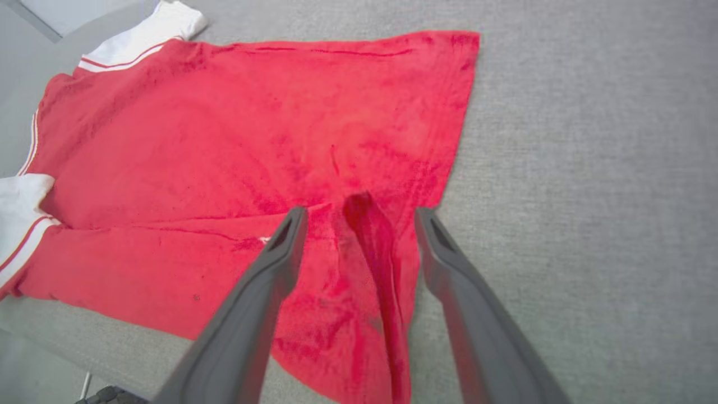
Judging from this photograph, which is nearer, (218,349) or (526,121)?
(218,349)

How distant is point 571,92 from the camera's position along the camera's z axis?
0.521 feet

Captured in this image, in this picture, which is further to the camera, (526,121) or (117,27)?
(117,27)

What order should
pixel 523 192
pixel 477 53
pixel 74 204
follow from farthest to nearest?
pixel 74 204
pixel 477 53
pixel 523 192

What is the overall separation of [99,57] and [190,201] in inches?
11.14

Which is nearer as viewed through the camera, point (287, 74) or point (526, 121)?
point (526, 121)

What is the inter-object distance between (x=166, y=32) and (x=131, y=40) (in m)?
0.060

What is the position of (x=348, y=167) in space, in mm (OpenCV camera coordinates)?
(-6, -20, 170)

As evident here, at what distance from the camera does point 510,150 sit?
0.154m

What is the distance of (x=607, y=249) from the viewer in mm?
128

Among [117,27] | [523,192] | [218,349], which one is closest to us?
[218,349]

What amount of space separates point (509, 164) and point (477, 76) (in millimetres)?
66

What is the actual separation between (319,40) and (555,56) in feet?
0.579

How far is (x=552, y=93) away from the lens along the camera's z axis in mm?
161

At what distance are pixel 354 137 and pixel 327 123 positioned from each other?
0.080 ft

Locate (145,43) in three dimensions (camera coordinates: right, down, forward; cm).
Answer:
(-23.7, -17.5, 29.6)

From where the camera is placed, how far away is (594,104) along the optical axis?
153mm

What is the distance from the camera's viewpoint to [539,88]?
0.538 ft

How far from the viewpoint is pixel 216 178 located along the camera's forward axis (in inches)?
7.66

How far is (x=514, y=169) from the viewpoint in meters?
0.150

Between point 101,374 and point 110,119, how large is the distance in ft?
0.733

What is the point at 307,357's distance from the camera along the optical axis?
0.475ft

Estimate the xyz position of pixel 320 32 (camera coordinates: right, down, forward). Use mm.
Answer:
(-32, -146, 237)
